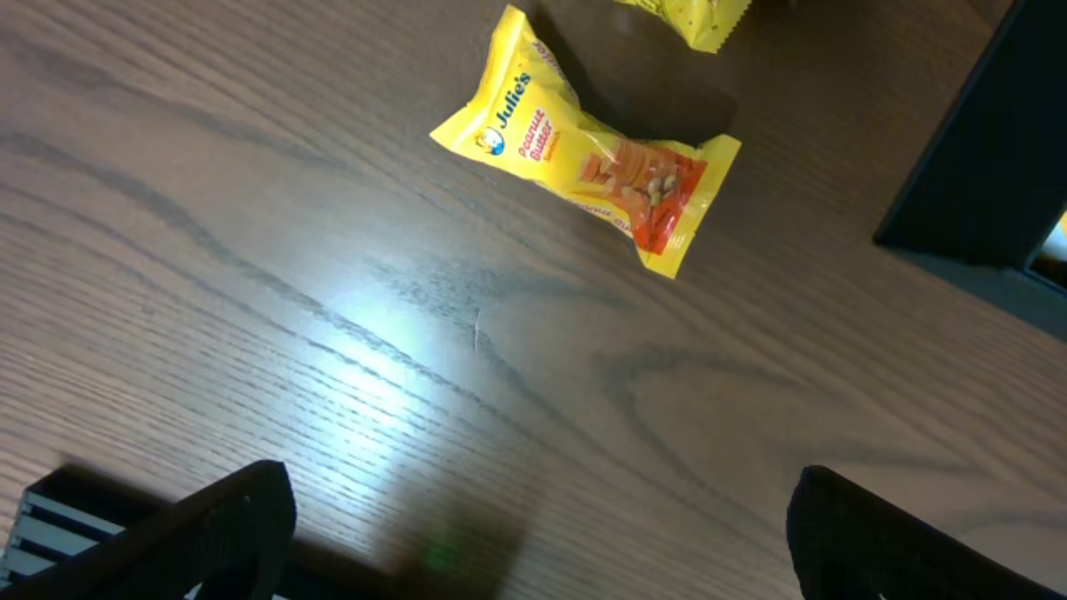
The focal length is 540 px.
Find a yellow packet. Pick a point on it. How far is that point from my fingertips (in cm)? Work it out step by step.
Where the fingertips would meet: pixel (531, 493), depth ≈ 9.5 cm
Yellow packet: pixel (646, 184), depth ≈ 21.9 cm
Forward = object depth − fingertip depth = 21.9 − 9.5 = 12.4 cm
Right of the fingertips ≈ 4.5 cm
Down from the fingertips ≈ -8.1 cm
Distance = √(forward² + right² + down²) = √(12.4² + 4.5² + (-8.1)²) = 15.5 cm
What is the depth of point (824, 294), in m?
0.267
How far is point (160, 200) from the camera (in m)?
0.251
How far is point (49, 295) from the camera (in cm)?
25.9
